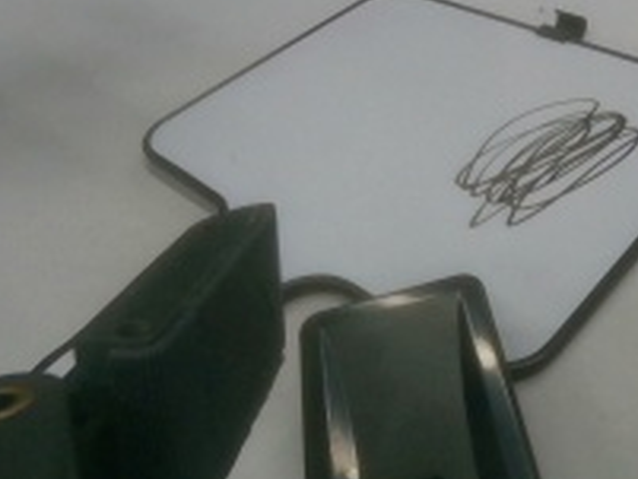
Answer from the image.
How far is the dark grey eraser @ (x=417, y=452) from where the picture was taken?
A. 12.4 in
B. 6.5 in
B
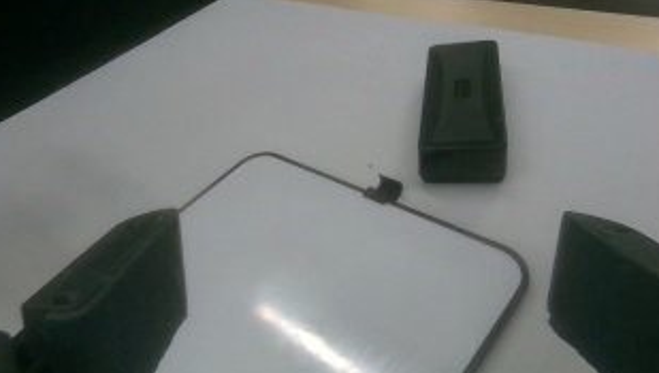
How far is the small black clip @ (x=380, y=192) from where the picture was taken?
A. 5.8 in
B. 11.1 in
B
